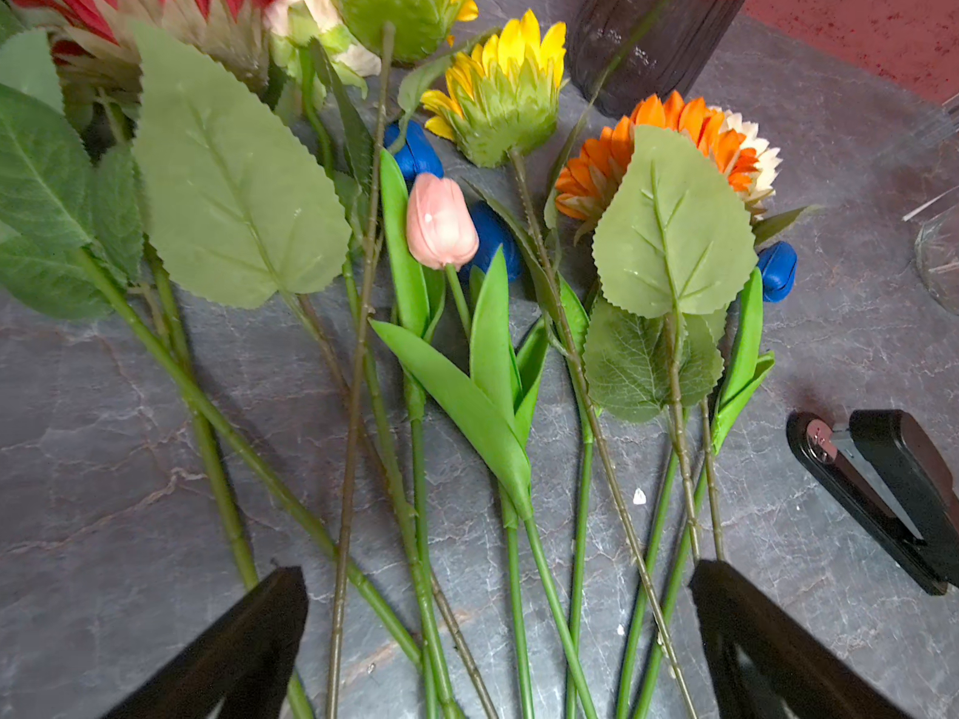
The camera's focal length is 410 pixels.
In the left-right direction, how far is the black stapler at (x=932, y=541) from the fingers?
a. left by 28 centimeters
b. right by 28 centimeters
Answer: b.
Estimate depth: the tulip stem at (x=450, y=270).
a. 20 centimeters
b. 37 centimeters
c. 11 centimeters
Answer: a.
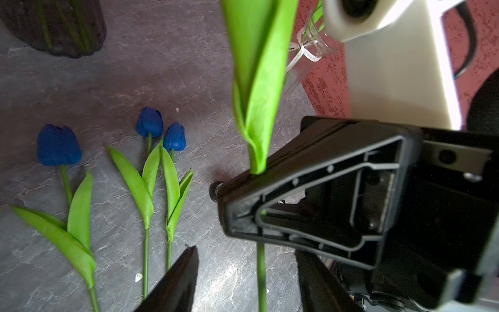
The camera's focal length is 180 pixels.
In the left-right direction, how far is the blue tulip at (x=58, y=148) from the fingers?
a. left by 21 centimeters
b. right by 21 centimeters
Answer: a.
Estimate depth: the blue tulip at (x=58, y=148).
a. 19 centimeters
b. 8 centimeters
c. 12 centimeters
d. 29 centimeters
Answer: a.
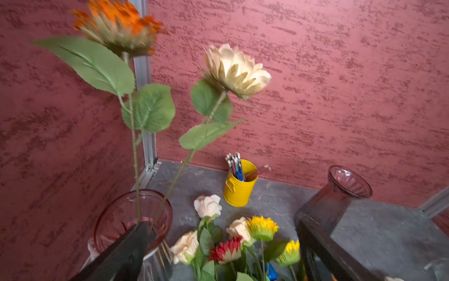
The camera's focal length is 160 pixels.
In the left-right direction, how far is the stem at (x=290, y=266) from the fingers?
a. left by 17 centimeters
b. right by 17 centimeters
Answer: b.
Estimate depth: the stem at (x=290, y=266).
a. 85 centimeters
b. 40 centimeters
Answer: b.
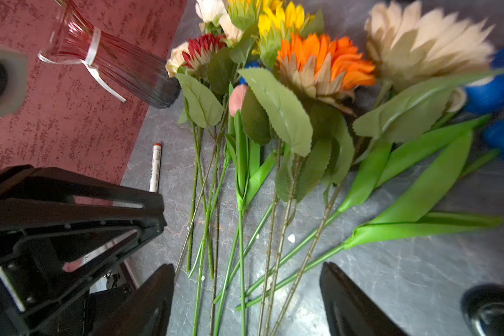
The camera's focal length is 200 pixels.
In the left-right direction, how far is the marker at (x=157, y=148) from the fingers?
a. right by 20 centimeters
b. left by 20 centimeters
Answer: b.
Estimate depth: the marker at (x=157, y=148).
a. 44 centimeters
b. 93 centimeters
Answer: a.
